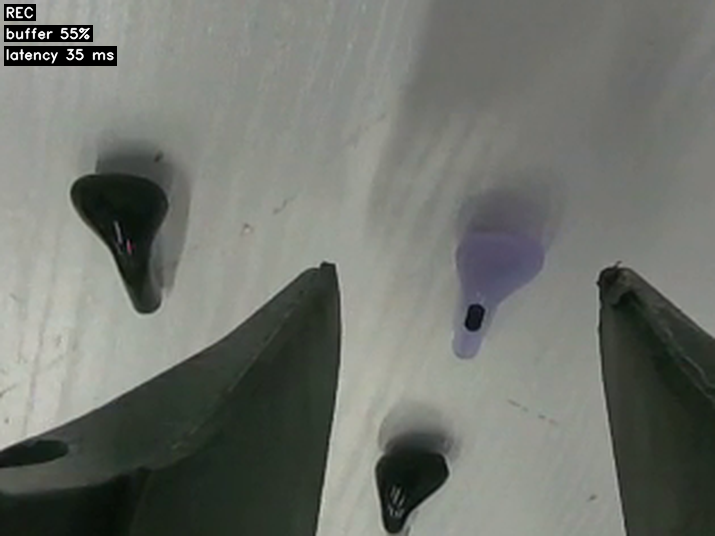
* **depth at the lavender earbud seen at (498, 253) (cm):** 17
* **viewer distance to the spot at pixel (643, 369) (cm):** 11
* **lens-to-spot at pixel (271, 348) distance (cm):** 11
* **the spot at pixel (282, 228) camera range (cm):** 17
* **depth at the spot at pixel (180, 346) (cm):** 19
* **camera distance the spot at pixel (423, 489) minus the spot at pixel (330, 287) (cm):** 6
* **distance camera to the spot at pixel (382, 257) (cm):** 17
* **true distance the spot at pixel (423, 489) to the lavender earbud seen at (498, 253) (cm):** 6
